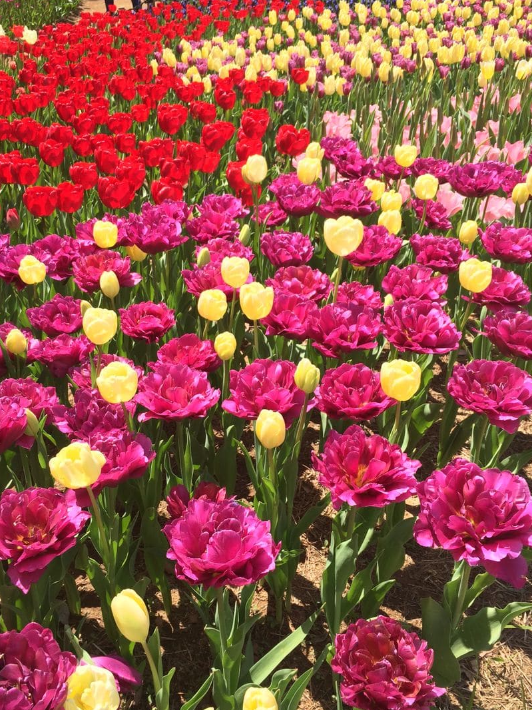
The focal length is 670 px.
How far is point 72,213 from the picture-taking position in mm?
3485

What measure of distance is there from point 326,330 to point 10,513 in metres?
1.00

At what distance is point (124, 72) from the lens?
17.6 feet

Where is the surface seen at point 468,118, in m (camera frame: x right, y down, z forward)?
(1.56, -1.83, 5.25)

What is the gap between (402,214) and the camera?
11.7ft

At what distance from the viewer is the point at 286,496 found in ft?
6.34

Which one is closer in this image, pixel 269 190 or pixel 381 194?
pixel 381 194

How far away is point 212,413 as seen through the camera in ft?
7.38

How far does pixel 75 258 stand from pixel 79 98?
84.8 inches

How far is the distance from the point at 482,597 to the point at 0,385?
155 cm

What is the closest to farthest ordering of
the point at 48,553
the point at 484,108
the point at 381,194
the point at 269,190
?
the point at 48,553 → the point at 381,194 → the point at 269,190 → the point at 484,108

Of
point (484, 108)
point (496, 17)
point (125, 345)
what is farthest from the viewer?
point (496, 17)

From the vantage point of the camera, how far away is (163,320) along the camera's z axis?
6.92 feet

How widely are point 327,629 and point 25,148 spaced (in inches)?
153

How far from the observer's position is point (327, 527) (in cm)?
233

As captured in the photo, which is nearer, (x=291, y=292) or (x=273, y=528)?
(x=273, y=528)

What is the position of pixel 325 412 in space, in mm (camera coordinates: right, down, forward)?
(153, 147, 1716)

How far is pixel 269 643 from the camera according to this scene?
188cm

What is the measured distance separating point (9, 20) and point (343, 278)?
10.0 metres

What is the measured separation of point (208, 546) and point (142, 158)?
257cm

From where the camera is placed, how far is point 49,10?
12.4m

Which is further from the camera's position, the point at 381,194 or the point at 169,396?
the point at 381,194

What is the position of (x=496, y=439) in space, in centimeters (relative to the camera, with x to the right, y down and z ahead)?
(74, 27, 216)
